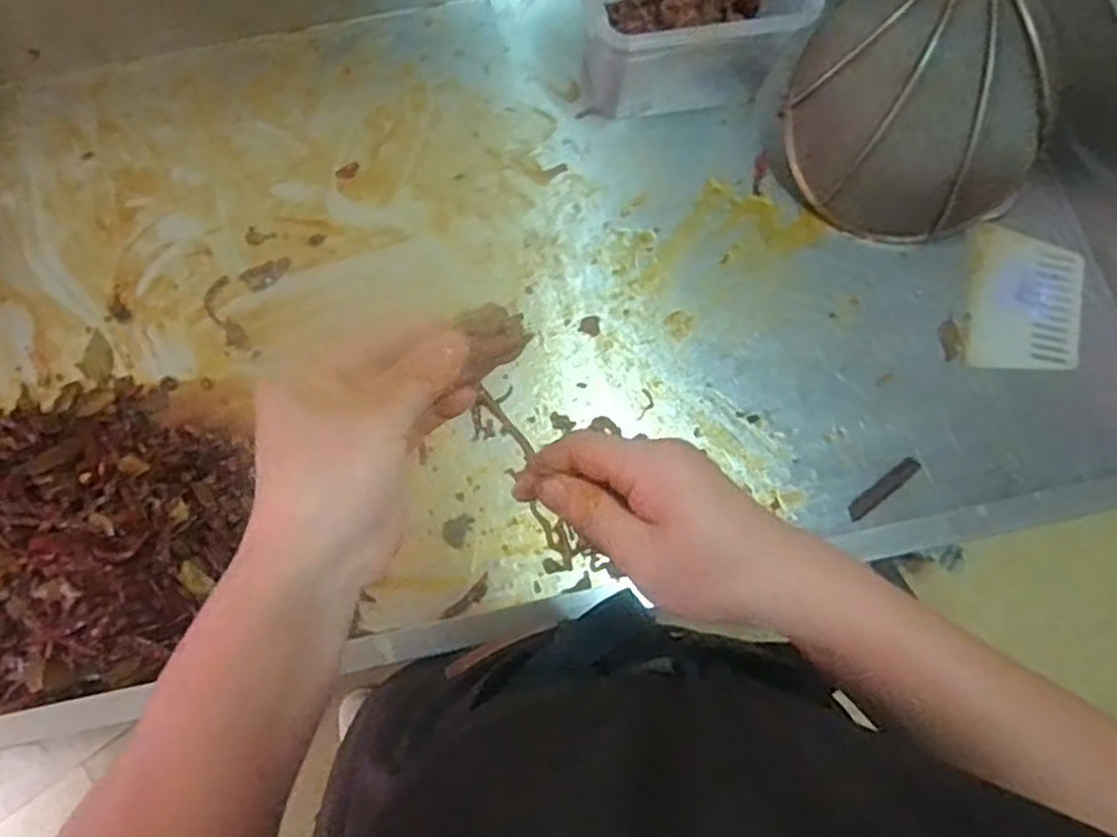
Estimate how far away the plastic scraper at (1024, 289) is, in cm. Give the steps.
Endpoints: (1003, 226), (1003, 371)
True span ≈ 15.8 cm
Span in the image = 371 - 226 = 145 px
Focal length ≈ 820 px
Distance from the camera = focal length * true span / span in the image = 820 * 15.8 / 145 = 89.4 cm
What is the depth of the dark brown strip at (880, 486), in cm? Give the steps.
Endpoints: (849, 518), (918, 460)
True span ≈ 9.4 cm
Span in the image = sqrt((918 - 849)^2 + (518 - 460)^2) = 90 px
Distance from the camera = focal length * true span / span in the image = 820 * 9.4 / 90 = 85.6 cm
